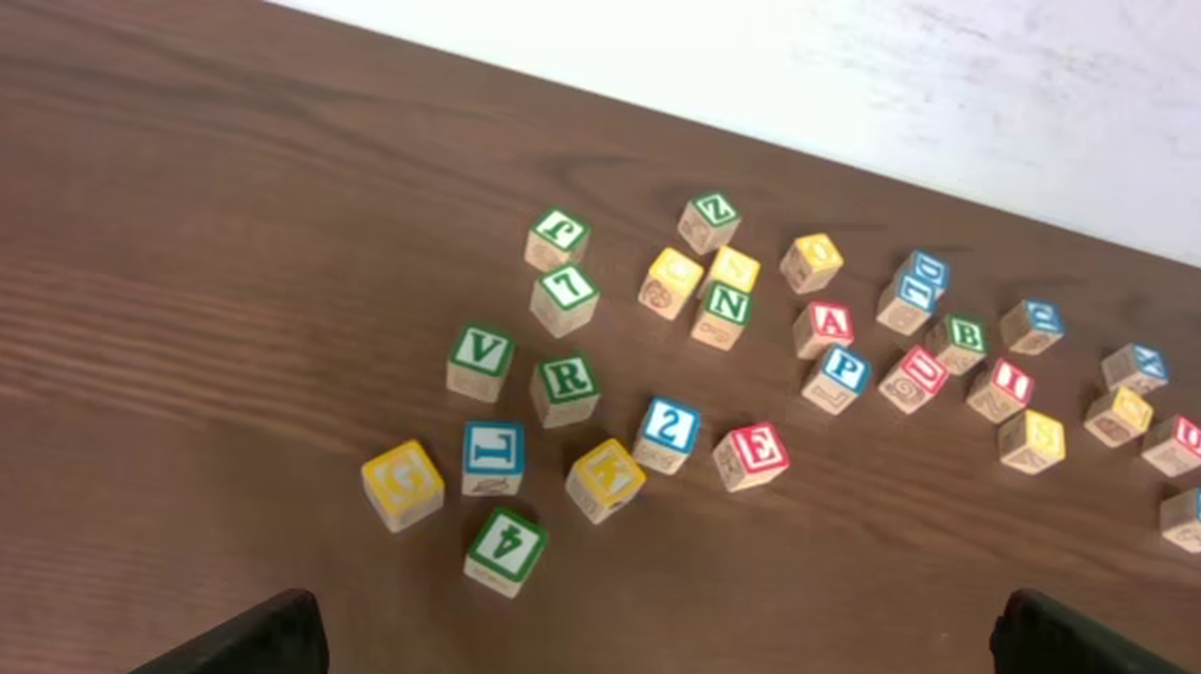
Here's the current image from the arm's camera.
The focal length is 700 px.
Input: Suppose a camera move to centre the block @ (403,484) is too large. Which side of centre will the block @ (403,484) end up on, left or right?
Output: right
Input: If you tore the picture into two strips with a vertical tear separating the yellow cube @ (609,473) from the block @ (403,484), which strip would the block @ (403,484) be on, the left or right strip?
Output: left
